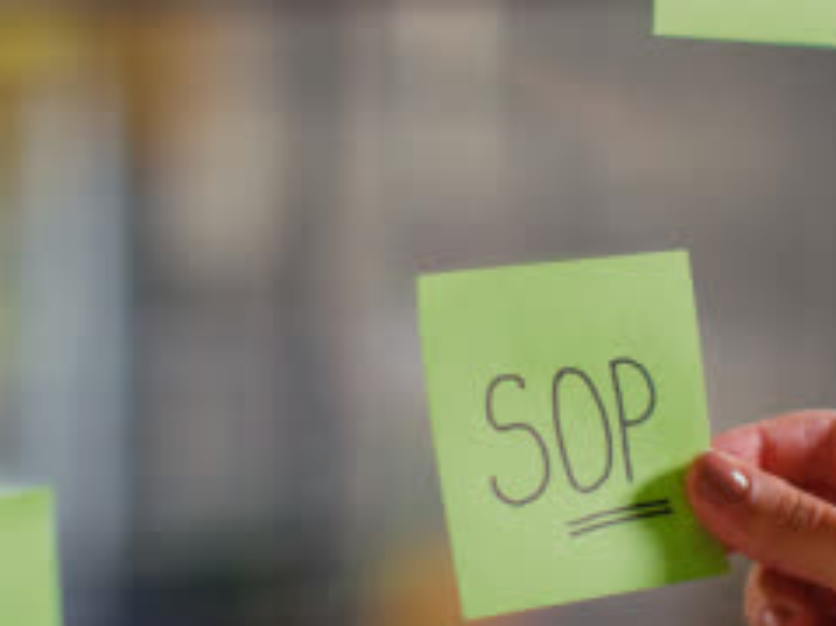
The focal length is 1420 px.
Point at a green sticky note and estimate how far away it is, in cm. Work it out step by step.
Position in the image: (568, 428)
Edge pixels: (561, 264), (575, 599)
Apparent size = √((575 - 561)² + (599 - 264)²) = 335 px
Actual size ≈ 7.3 cm
Distance from the camera = focal length · actual size / apparent size = 1420 · 7.3 / 335 = 30.9 cm
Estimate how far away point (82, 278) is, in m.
0.309
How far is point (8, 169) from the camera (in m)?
0.305
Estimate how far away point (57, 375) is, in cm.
30.9
